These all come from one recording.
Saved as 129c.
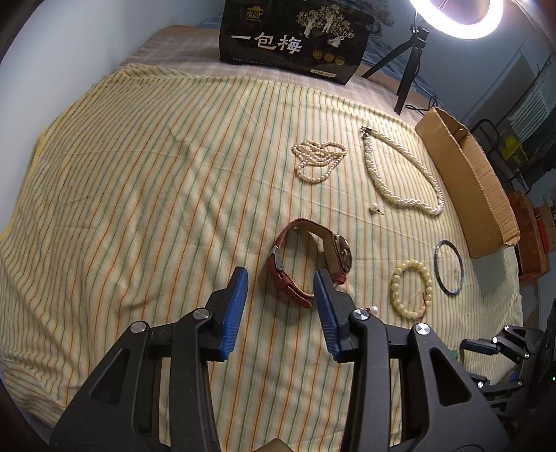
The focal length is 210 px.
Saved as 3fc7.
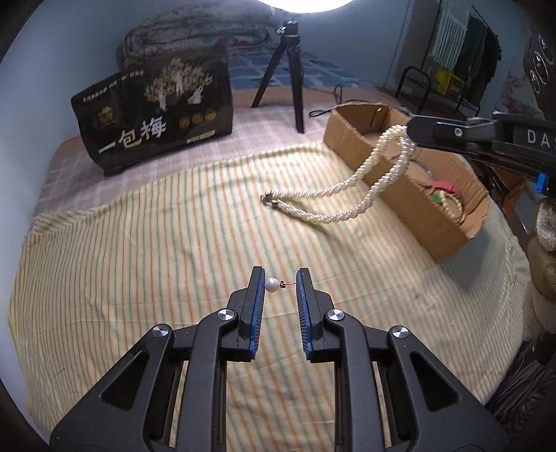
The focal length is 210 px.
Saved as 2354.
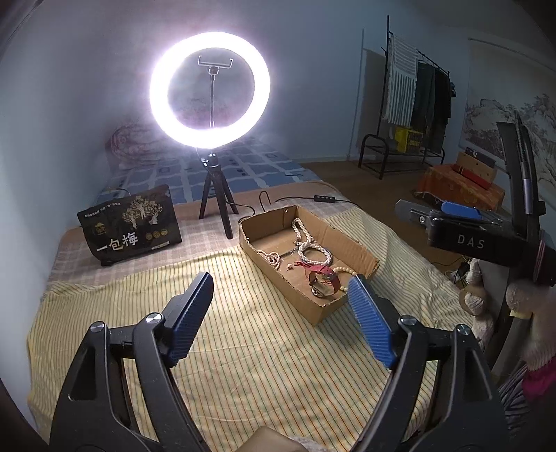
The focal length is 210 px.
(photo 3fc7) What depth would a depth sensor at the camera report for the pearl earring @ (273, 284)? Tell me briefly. Depth: 0.120 m.
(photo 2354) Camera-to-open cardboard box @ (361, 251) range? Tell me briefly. About 0.404 m.
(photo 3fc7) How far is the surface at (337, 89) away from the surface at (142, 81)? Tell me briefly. About 0.508 m apart.
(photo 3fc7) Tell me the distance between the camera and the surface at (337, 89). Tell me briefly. Roughly 0.514 m.
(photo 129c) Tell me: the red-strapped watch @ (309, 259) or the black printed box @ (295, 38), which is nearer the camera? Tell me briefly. That's the red-strapped watch.
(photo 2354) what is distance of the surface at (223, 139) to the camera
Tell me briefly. Close to 0.439 m.
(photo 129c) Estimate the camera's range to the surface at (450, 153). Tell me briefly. Maybe 0.235 m.
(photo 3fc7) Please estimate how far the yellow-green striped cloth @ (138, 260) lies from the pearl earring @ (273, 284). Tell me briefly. I'd say 0.158 m.
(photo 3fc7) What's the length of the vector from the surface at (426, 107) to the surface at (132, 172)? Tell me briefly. Estimated: 2.383 m.
